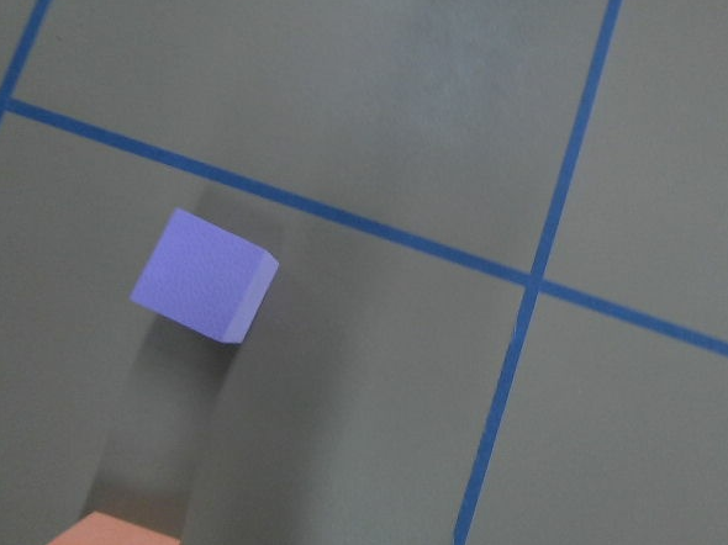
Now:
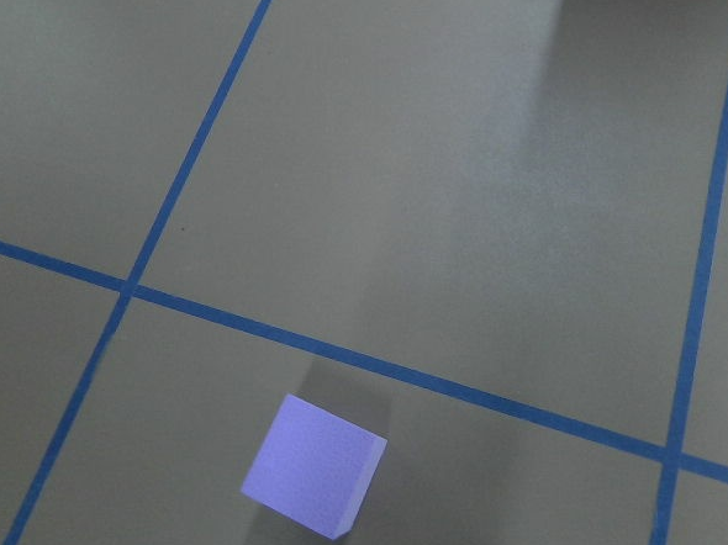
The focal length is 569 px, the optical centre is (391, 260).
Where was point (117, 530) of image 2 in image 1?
[6, 343]
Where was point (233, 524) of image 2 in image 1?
[126, 337]
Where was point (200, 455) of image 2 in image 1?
[89, 273]
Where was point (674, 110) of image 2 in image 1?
out of view
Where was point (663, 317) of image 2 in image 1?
[542, 158]
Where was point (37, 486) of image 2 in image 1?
out of view
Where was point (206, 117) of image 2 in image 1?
out of view
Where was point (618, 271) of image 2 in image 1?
[508, 113]
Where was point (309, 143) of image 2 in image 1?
out of view
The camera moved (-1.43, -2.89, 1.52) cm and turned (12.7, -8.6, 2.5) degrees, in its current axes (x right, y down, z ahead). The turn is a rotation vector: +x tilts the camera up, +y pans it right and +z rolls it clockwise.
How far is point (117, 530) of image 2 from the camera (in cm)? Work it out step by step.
Match in image 1: (6, 343)
Lens distortion: small
Corrected for the turn = (6, 343) rotated by (-12.7, 8.6, -2.5) degrees = (108, 480)
Parallax in y = 480 − 530 = -50 px
Pixels from centre = 480 − 260 = 220 px
Depth = (focal length × move down − pixels from centre × move ahead) ÷ parallax = (569 × (-2.89) − 220 × 1.52) ÷ (-50) = (-1644.41 − 334.4) ÷ (-50) = -1978.81 ÷ (-50) = 39.6 cm
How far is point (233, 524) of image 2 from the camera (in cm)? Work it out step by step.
Match in image 1: (126, 337)
Lens distortion: small
Corrected for the turn = (126, 337) rotated by (-12.7, 8.6, -2.5) degrees = (219, 473)
Parallax in y = 473 − 524 = -51 px
Pixels from centre = 473 − 260 = 213 px
Depth = (focal length × move down − pixels from centre × move ahead) ÷ parallax = (569 × (-2.89) − 213 × 1.52) ÷ (-51) = (-1644.41 − 323.76) ÷ (-51) = -1968.17 ÷ (-51) = 38.6 cm
